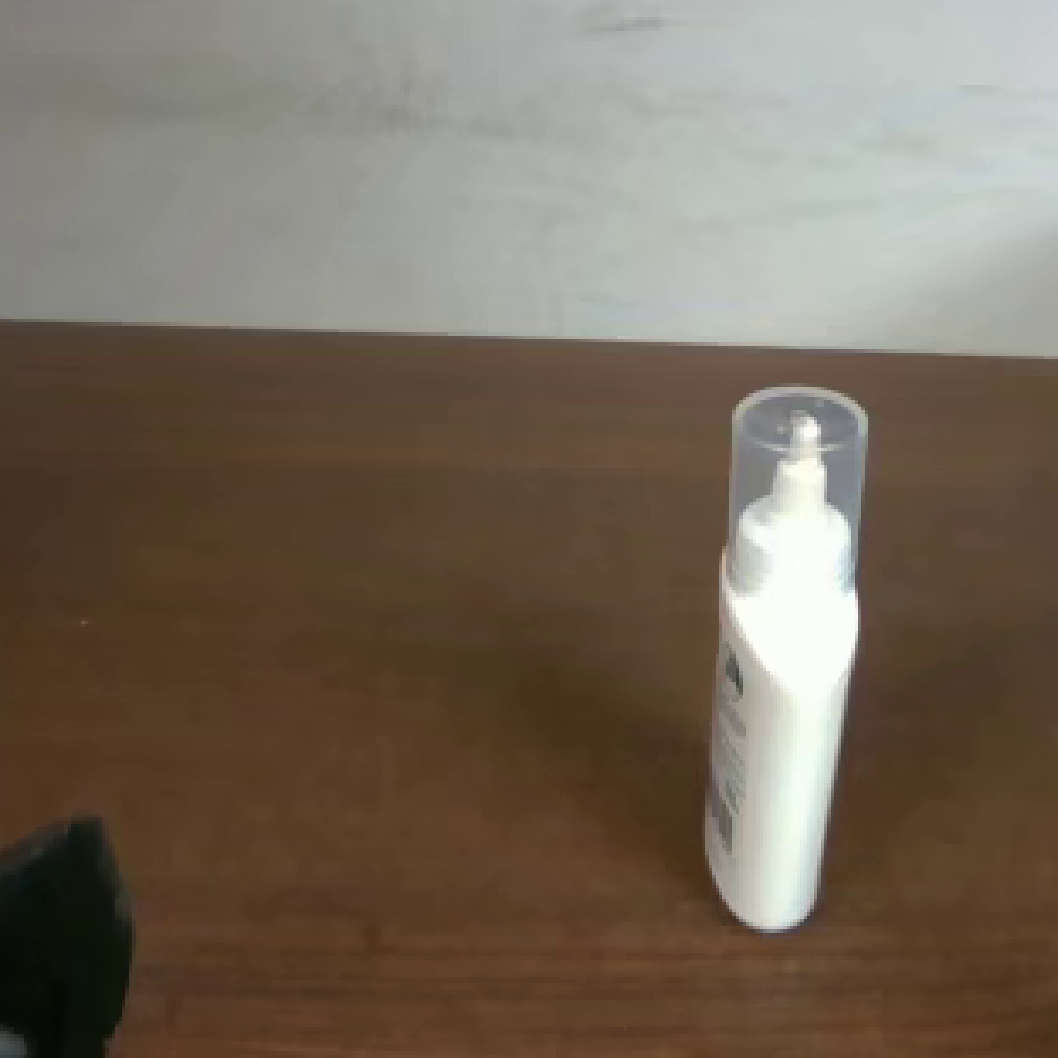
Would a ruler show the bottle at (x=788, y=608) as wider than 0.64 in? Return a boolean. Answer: true
